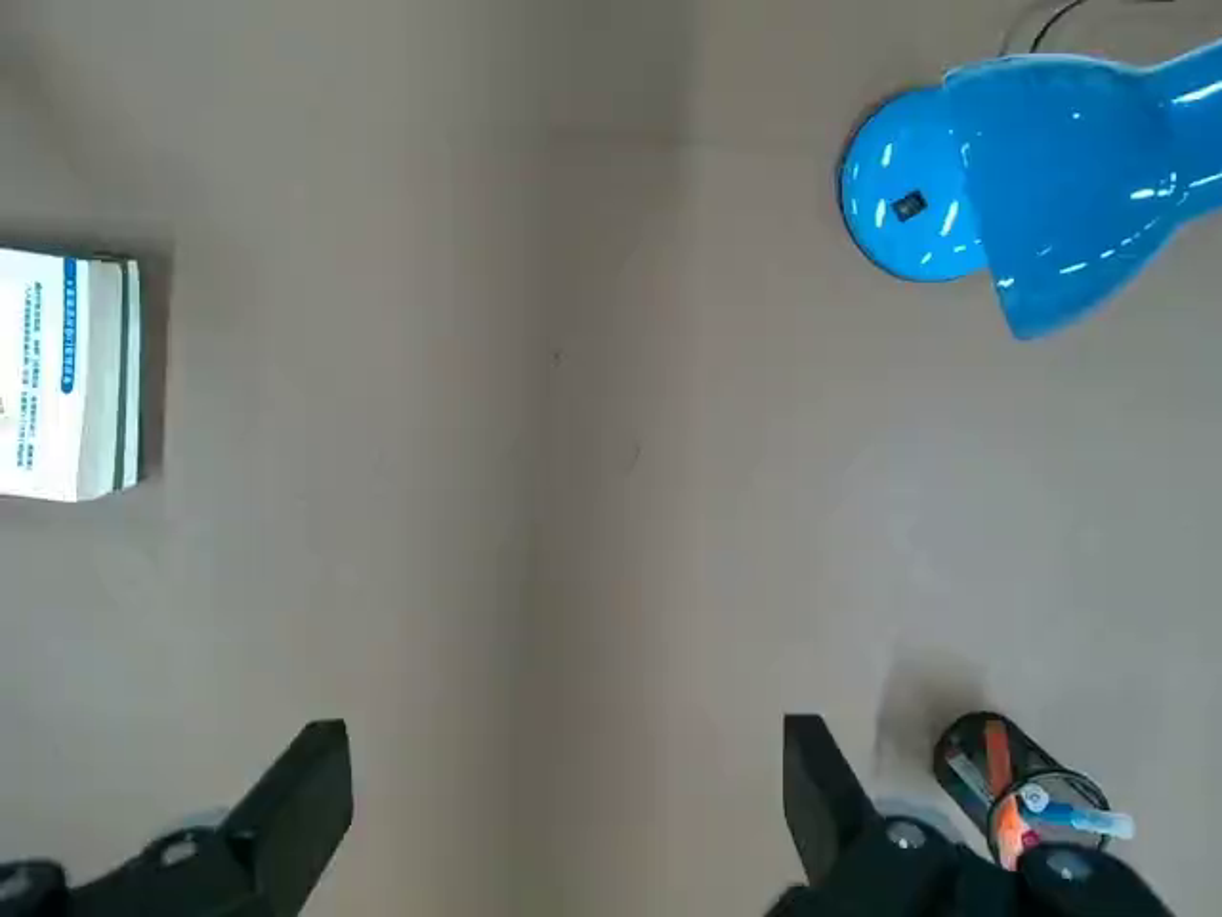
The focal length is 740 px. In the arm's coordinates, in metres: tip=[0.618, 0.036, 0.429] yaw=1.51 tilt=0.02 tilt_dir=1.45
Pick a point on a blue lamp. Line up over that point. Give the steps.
Blue lamp: pixel (1045, 170)
Spot straight below the gripper: (591, 468)
Gap right in the picture ≈ 0.156 m
Gap up in the picture ≈ 0.139 m
Picture right, in the arm's axes = (cos(yaw), sin(yaw)) = (cos(1.51), sin(1.51)) = (0.061, 0.998)
Picture up, in the arm's axes = (-sin(yaw), cos(yaw)) = (-0.998, 0.061)
Move = gap right × picture right + gap up × picture up = 0.156 × (0.061, 0.998) + 0.139 × (-0.998, 0.061) = (-0.129, 0.164) m
Goal = tip + move = (0.618, 0.036) + (-0.129, 0.164) = (0.489, 0.200) m
Length of the move = √((-0.129)² + 0.164²) = 0.209 m
Lined up before the move (within 0.02 m)? 0.209 ≥ 0.02, so no
